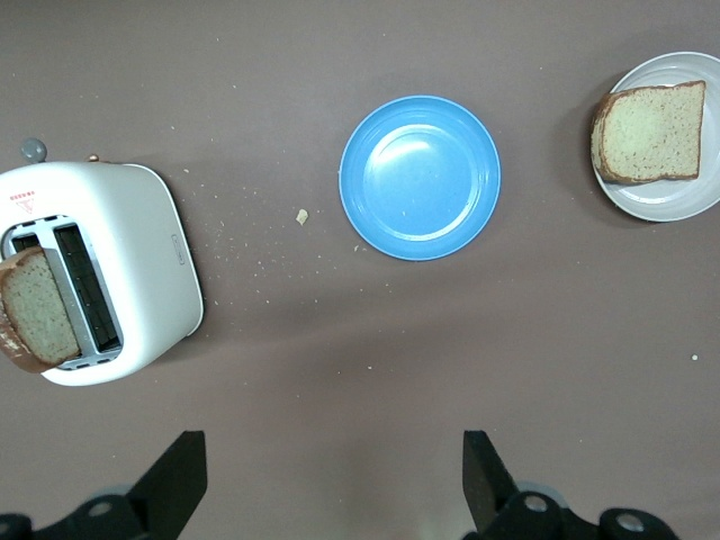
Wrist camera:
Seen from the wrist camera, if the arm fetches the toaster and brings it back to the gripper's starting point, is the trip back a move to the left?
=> no
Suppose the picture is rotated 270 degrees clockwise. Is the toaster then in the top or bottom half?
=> bottom
